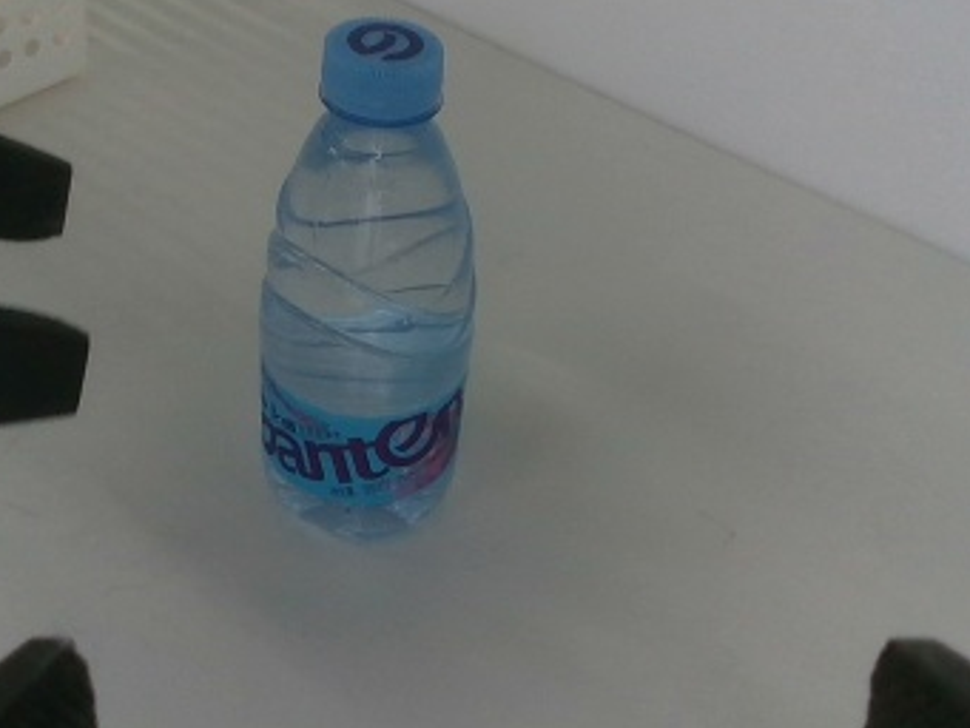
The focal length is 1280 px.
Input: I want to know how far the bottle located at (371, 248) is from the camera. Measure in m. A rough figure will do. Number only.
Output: 0.34
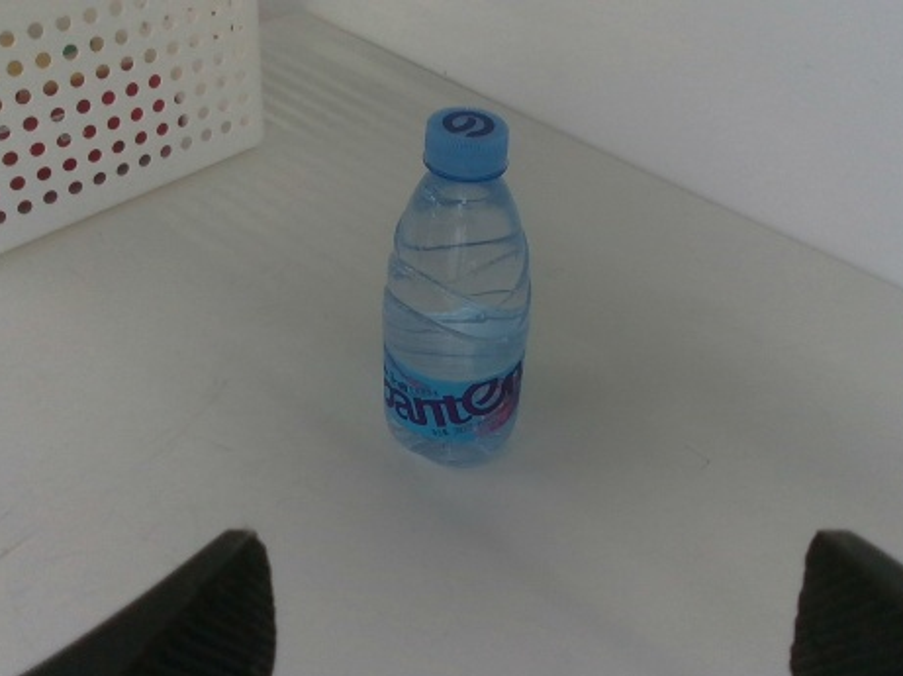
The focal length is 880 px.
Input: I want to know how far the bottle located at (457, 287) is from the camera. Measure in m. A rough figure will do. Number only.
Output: 0.34
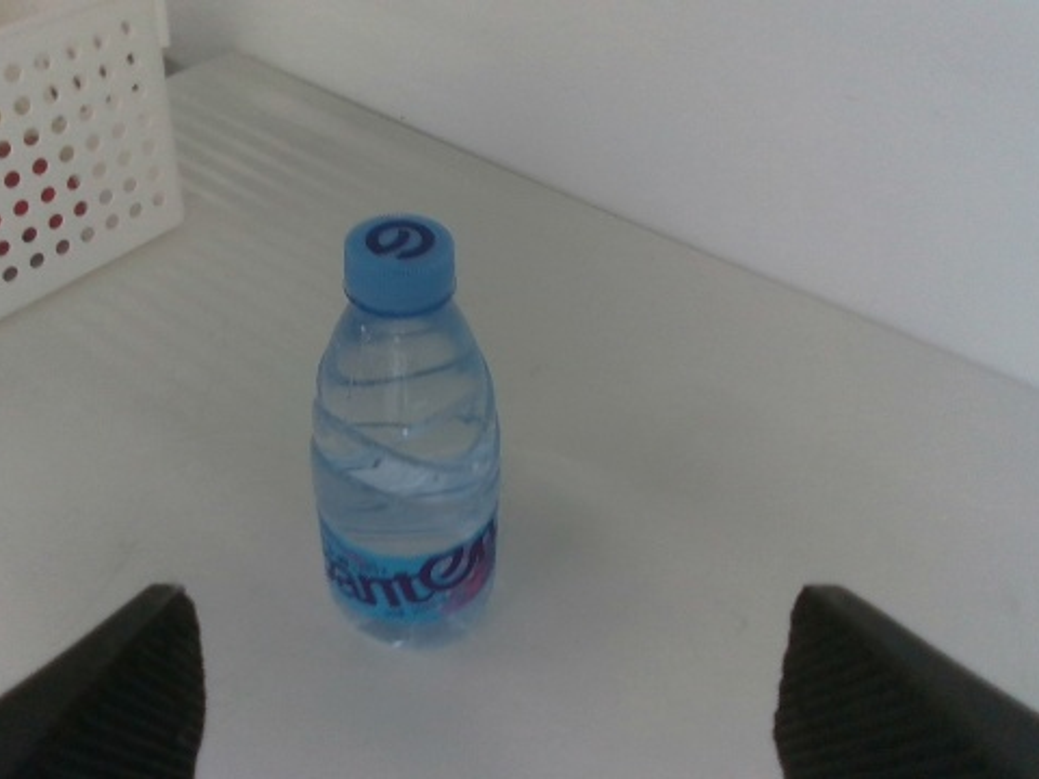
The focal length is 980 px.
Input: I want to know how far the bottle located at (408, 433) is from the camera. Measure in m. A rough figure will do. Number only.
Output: 0.28
